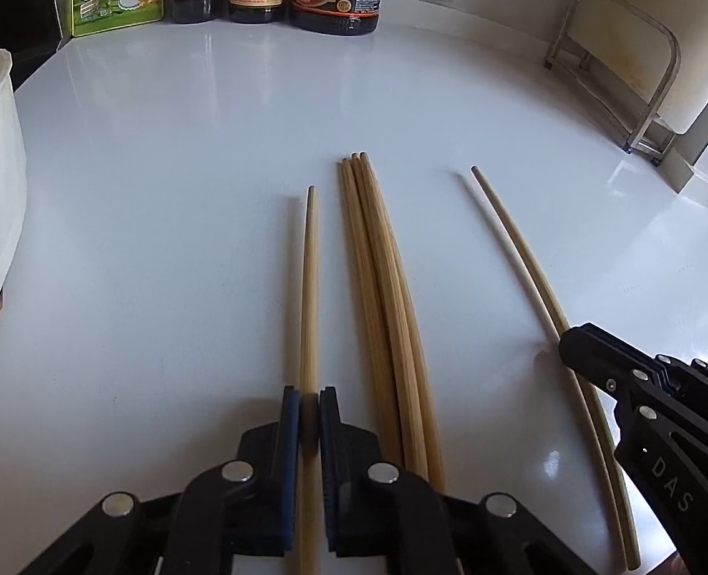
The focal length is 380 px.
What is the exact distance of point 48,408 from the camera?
0.10 meters

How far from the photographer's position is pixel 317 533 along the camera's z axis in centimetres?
10.4

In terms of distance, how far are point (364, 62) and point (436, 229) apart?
8.19 inches

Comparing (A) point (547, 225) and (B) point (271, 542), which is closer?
(B) point (271, 542)

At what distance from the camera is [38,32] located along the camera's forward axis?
260 mm

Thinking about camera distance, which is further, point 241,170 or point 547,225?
point 547,225

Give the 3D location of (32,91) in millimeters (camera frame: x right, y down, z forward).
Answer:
(-288, -189, 224)

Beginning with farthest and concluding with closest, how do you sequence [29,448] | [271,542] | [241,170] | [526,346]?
[241,170] → [526,346] → [29,448] → [271,542]

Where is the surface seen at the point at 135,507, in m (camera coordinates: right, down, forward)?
(-0.042, 0.043, 0.057)

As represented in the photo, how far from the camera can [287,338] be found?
0.14 m

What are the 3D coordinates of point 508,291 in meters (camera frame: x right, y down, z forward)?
(0.077, 0.001, 0.181)

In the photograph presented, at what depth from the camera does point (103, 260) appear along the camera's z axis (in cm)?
14.5

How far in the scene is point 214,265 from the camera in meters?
0.15

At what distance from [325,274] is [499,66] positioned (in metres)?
0.40

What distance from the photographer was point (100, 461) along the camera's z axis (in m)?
0.10

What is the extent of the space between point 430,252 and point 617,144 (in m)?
0.36

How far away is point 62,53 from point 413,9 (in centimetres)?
43.3

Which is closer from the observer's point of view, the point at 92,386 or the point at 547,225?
the point at 92,386

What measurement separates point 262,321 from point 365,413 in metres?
0.05

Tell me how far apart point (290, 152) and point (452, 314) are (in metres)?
0.13

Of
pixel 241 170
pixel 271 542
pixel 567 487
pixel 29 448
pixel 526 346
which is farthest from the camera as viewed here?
pixel 241 170

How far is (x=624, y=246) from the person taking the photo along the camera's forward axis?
9.20 inches

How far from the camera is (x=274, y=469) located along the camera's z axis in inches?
3.03
